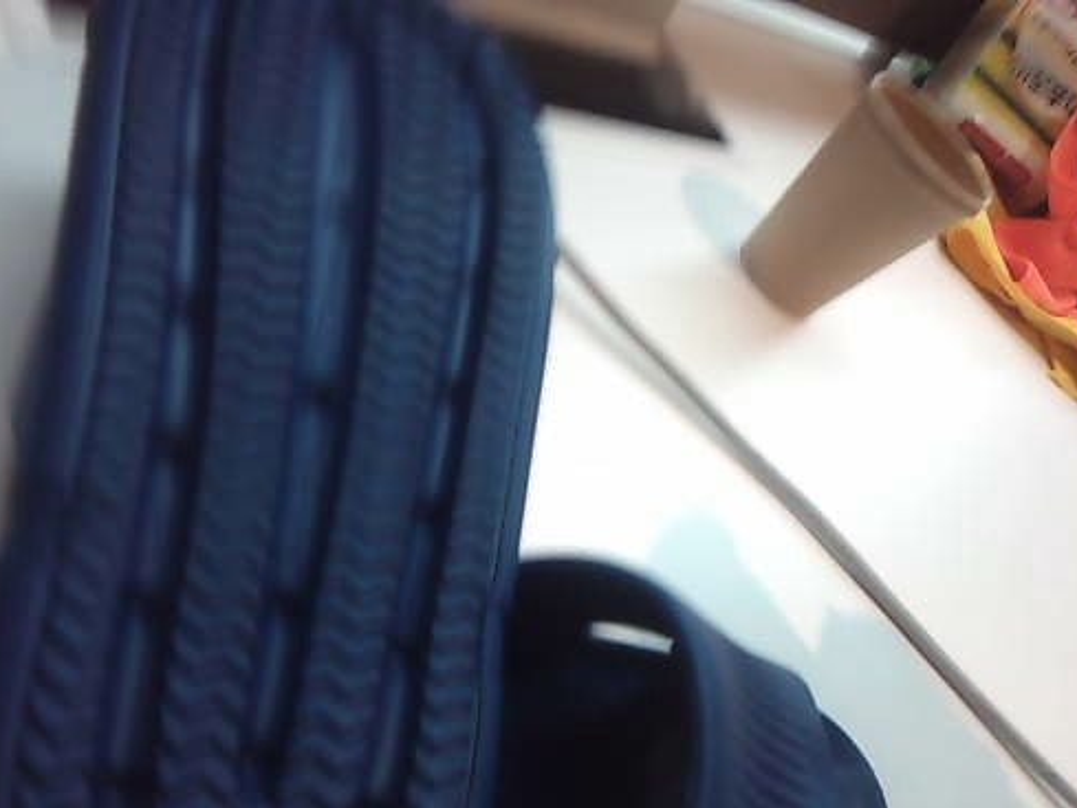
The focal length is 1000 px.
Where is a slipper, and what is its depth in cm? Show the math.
Position in the image: (234, 665)
Edges: (14, 496), (513, 558)
Apparent size = √((513 - 14)² + (558 - 496)²) = 503 px
Physical size ≈ 9.4 cm
Depth = focal length · physical size / apparent size = 1000 · 9.4 / 503 = 18.7 cm
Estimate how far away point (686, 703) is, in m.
0.212
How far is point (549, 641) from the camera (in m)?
0.262
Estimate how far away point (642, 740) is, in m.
0.249
